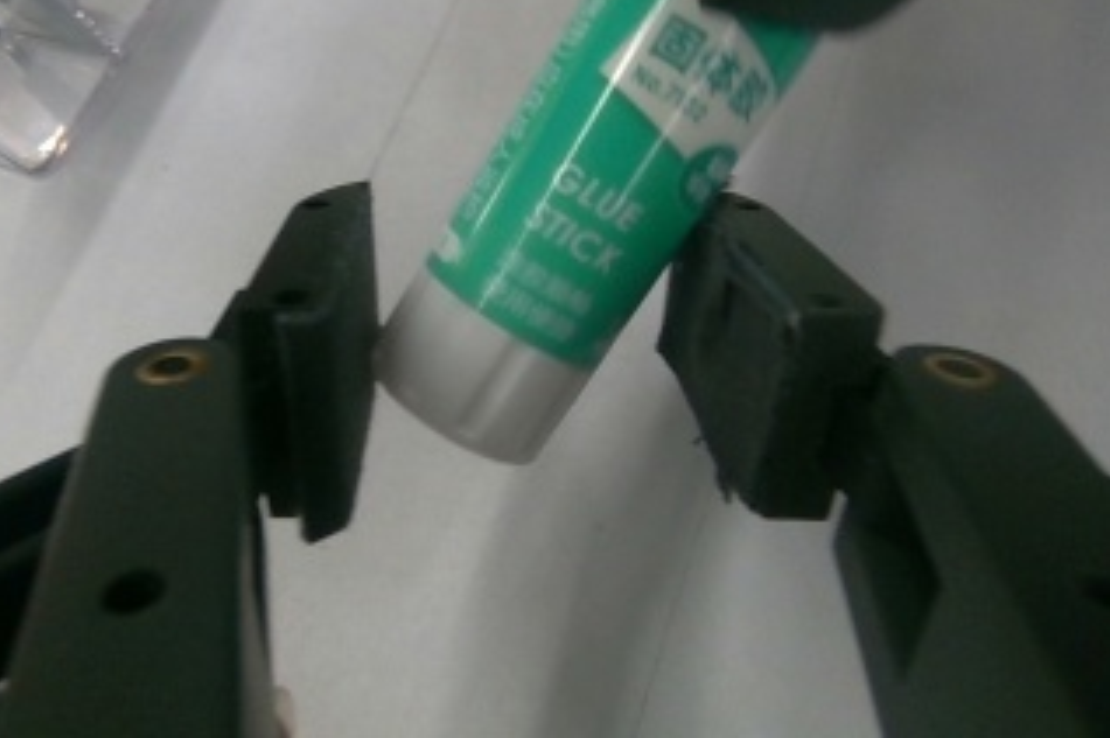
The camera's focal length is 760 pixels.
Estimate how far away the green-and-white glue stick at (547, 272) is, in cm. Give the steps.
Real size: about 5.5 cm
Opposite edges: (451, 434), (704, 10)
Size in pixels = sqrt((704 - 451)^2 + (434 - 10)^2) = 494 px
Depth = focal length * real size / size in pixels = 760 * 5.5 / 494 = 8.5 cm
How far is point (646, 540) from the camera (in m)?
0.129
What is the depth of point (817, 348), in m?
0.076
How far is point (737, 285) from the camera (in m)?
0.086
